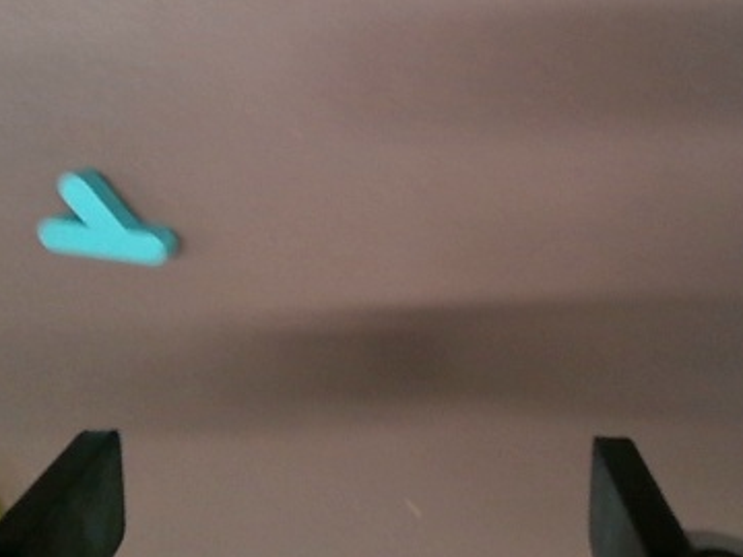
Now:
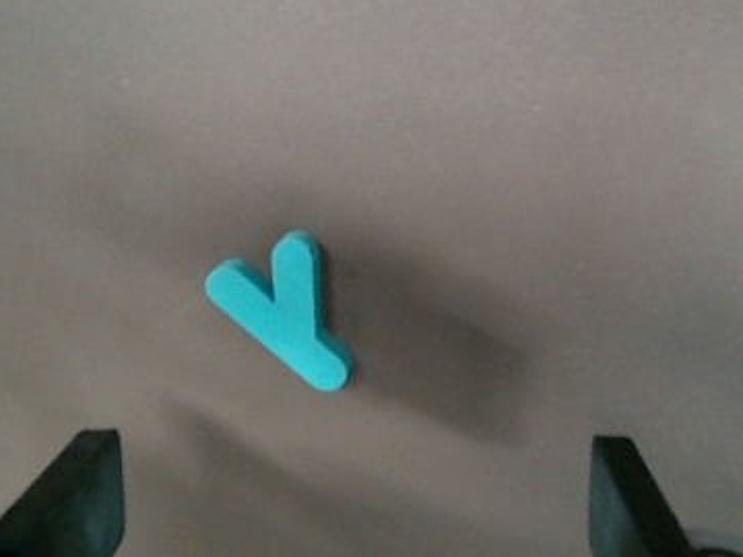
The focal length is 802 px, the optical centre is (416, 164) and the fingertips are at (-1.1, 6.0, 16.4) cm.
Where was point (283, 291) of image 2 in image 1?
[89, 217]
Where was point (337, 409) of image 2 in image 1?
[179, 273]
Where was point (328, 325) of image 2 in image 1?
[138, 218]
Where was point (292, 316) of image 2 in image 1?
[107, 229]
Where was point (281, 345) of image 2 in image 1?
[114, 251]
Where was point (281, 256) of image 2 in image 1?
[70, 195]
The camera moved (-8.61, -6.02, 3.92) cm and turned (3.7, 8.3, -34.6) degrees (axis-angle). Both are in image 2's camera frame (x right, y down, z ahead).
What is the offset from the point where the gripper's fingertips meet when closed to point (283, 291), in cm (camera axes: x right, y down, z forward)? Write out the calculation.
Match in image 1: (89, 217)
Lens distortion: small
With the camera's turn undone = (89, 217) rotated by (-3.7, -8.3, 34.6) degrees = (-34, 27)
Parallax in x = -34 - 283 = -317 px
Pixels from centre = -34 - 416 = -450 px
Depth = (focal length × move right - pixels from centre × move ahead) / parallax = (802 × (-8.61) - (-450) × 3.92) / (-317) = (-6905.22 - (-1764)) / (-317) = -5141.22 / (-317) = 16.2 cm
Right of the camera = (x - centre x) × depth / focal length = (283 - 416) × 16.2 / 802 = -2.7 cm
Down from the camera = (y - centre y) × depth / focal length = (291 - 164) × 16.2 / 802 = 2.6 cm
From the fingertips = (right, down, depth) - fingertips = (-2.7, 2.6, 16.2) - (-1.1, 6.0, 16.4) = (-1.6, -3.4, -0.2) cm
Between the fingers? no
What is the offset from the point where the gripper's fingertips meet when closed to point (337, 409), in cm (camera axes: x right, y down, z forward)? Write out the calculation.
Match in image 1: (179, 273)
Lens distortion: small
With the camera's turn undone = (179, 273) rotated by (-3.7, -8.3, 34.6) degrees = (14, 131)
Parallax in x = 14 - 337 = -323 px
Pixels from centre = 14 - 416 = -402 px
Depth = (focal length × move right - pixels from centre × move ahead) / parallax = (802 × (-8.61) - (-402) × 3.92) / (-323) = (-6905.22 - (-1575.84)) / (-323) = -5329.38 / (-323) = 16.5 cm
Right of the camera = (x - centre x) × depth / focal length = (337 - 416) × 16.5 / 802 = -1.6 cm
Down from the camera = (y - centre y) × depth / focal length = (409 - 164) × 16.5 / 802 = 5.0 cm
From the fingertips = (right, down, depth) - fingertips = (-1.6, 5.0, 16.5) - (-1.1, 6.0, 16.4) = (-0.5, -1.0, 0.1) cm
Between the fingers? yes
